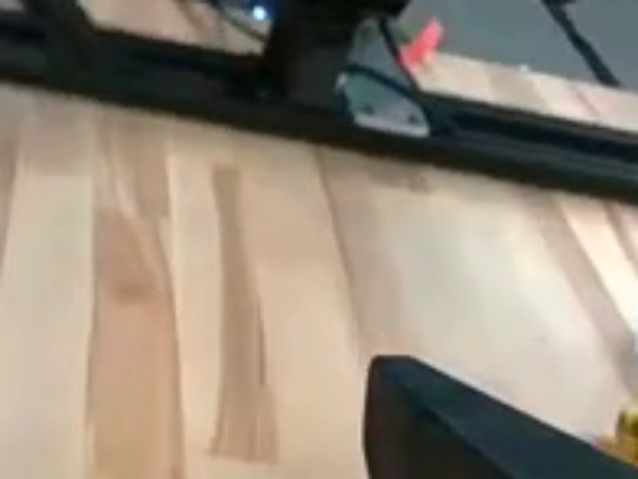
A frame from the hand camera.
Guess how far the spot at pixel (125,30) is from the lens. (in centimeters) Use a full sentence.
The z-distance from the camera to the spot at pixel (125,30) is 70.2 cm.
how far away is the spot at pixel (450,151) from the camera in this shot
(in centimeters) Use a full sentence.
Measured from the camera, the spot at pixel (450,151) is 71.7 cm away.
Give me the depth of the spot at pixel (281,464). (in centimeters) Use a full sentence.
Measured from the camera, the spot at pixel (281,464) is 46.2 cm away.
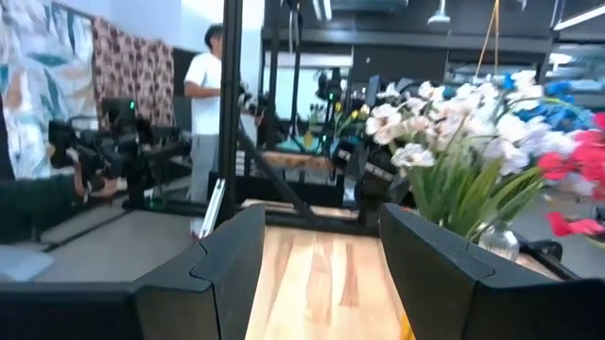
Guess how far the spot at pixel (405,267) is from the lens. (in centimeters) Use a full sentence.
The z-distance from the camera to the spot at pixel (405,267) is 8.8 cm.
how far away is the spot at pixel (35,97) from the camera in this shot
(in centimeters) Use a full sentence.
Measured from the camera, the spot at pixel (35,97) is 224.7 cm away.
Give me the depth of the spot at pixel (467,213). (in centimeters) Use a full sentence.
Measured from the camera, the spot at pixel (467,213) is 30.7 cm away.
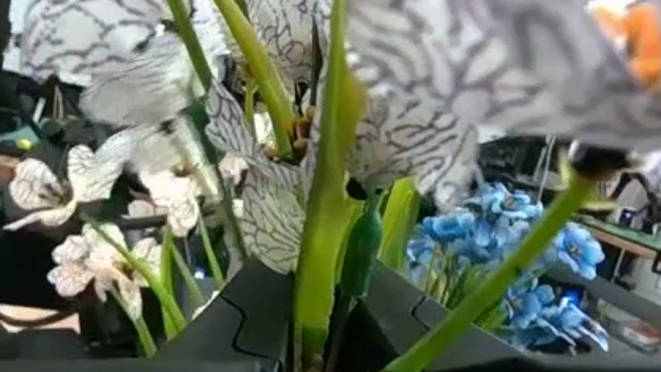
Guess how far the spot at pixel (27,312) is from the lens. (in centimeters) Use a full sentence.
The z-distance from the camera to the spot at pixel (27,312) is 64.6 cm.
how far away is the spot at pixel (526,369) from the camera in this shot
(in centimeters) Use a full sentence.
Measured from the camera, the spot at pixel (526,369) is 4.1 cm away.
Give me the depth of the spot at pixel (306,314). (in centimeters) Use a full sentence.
Measured from the camera, the spot at pixel (306,314) is 8.5 cm away.
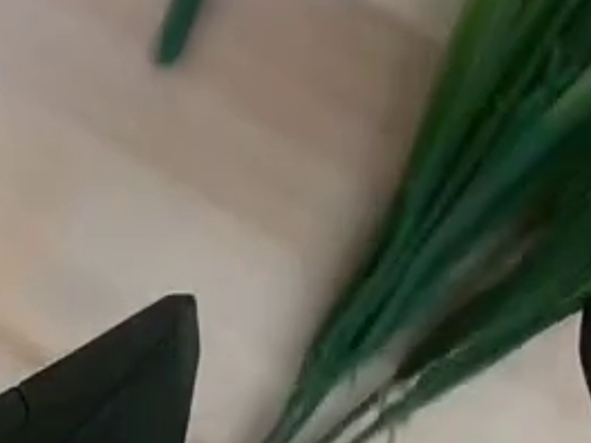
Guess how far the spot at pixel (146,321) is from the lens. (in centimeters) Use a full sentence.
The z-distance from the camera to the spot at pixel (146,321) is 9.5 cm.
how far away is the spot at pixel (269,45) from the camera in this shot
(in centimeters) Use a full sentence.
Measured from the camera, the spot at pixel (269,45) is 13.0 cm away.
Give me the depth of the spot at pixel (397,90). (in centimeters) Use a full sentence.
Measured from the camera, the spot at pixel (397,90) is 12.9 cm away.
